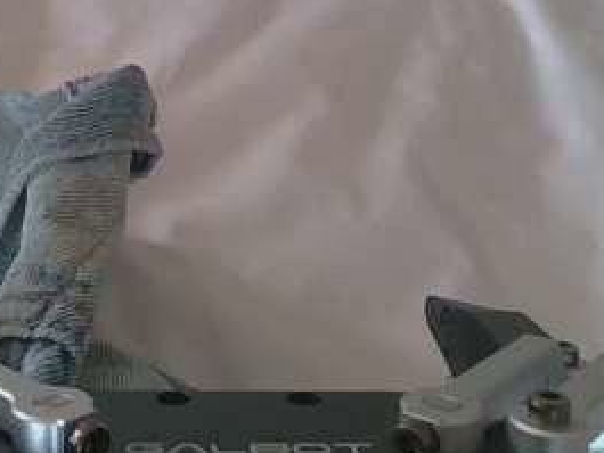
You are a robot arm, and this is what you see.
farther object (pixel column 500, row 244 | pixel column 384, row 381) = pixel column 500, row 244
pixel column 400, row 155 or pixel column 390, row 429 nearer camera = pixel column 390, row 429
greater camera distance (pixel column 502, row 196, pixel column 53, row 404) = pixel column 502, row 196
